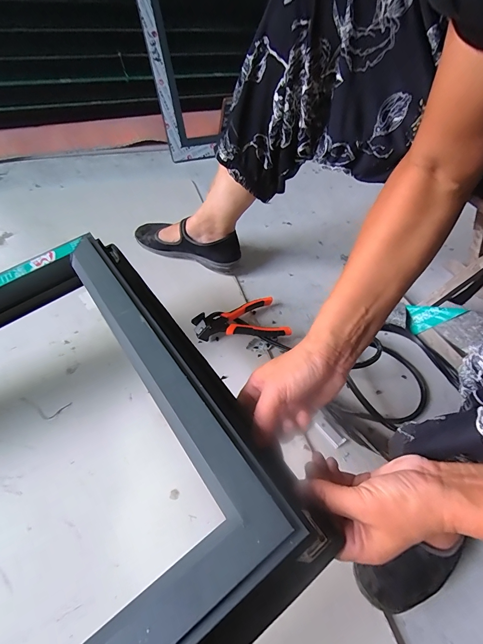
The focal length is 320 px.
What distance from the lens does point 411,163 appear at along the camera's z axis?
0.309 meters

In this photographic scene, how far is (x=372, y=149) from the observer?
16.10 inches

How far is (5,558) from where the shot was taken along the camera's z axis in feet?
1.157

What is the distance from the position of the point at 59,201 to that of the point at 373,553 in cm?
102.7

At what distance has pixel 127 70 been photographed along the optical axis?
1072 millimetres

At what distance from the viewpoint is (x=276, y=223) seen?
83.7 centimetres

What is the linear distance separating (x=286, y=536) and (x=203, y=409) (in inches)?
4.37

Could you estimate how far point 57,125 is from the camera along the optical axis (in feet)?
3.684

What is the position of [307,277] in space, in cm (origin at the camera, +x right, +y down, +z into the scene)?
(14.7, -9.9, 70.6)

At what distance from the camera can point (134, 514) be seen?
0.390 meters

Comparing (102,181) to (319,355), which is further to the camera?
(102,181)

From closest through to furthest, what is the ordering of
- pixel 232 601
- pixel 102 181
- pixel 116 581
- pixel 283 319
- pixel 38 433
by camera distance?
pixel 232 601 → pixel 116 581 → pixel 38 433 → pixel 283 319 → pixel 102 181

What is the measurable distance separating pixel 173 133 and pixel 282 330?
804 mm

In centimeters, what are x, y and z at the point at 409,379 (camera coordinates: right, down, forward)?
(28.7, 9.8, 53.8)

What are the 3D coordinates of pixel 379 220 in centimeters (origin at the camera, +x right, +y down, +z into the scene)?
(13.8, -10.1, 31.5)

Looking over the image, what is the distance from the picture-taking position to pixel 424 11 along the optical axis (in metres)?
0.307

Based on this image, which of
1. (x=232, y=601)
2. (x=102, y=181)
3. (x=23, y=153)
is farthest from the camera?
(x=23, y=153)

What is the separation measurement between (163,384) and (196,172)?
924mm

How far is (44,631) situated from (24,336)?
0.407 m

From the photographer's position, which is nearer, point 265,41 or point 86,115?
point 265,41

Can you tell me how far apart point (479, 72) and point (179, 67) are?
1.176m

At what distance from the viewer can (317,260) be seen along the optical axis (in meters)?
0.752

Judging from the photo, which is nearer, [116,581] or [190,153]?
[116,581]
